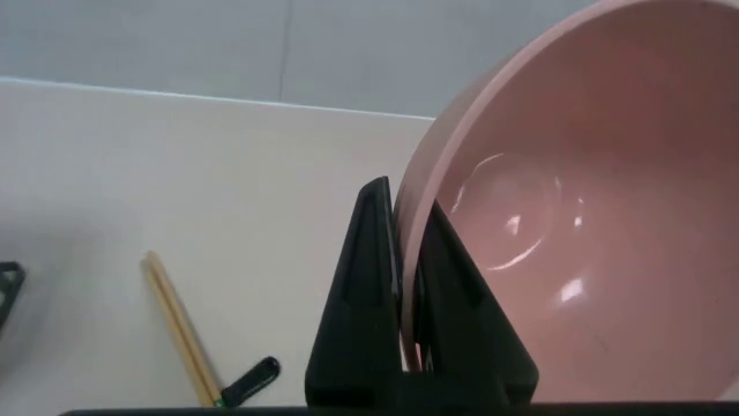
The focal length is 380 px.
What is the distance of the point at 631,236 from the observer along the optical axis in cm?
15.4

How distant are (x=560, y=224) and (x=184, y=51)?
0.532 m

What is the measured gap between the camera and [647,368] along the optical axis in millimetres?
143

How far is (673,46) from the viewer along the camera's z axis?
0.353 feet

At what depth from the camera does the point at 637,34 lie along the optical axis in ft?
0.341

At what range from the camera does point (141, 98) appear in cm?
52.1

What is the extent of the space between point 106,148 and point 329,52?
1.065ft

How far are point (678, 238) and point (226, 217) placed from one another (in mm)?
392

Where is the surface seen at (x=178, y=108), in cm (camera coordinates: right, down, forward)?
(-26.8, -15.2, 53.5)

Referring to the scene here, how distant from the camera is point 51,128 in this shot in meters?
0.439

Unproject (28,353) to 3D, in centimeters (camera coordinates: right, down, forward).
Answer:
(-24.8, 10.1, 27.6)

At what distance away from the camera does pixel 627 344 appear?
0.149 m

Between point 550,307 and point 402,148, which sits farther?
point 402,148

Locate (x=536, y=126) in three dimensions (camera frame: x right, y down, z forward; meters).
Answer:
(0.061, -0.032, 0.137)

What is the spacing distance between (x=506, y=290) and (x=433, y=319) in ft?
0.306

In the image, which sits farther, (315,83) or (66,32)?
(315,83)

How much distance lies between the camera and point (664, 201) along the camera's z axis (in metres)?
0.147

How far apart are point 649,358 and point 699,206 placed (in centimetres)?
6.1

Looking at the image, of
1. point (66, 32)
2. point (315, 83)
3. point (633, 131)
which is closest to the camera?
point (633, 131)

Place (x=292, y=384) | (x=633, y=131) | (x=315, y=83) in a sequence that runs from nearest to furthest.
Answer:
(x=633, y=131) → (x=292, y=384) → (x=315, y=83)

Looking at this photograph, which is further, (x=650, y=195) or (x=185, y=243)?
(x=185, y=243)

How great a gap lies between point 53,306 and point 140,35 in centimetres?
35.4

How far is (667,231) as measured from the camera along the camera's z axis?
0.148 m
